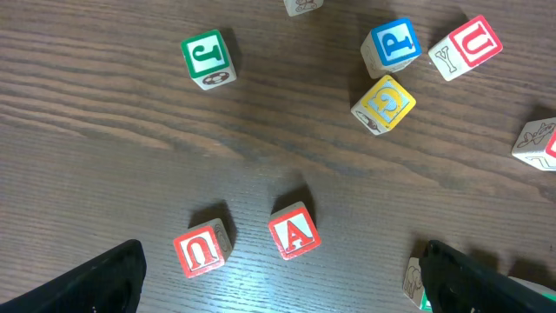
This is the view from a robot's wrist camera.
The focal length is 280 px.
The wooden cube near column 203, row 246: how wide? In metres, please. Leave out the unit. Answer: 0.039
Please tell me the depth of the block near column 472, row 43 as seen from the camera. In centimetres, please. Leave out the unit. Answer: 20.1
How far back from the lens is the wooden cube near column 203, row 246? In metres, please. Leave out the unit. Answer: 0.200
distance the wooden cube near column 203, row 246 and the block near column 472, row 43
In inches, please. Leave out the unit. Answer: 9.5
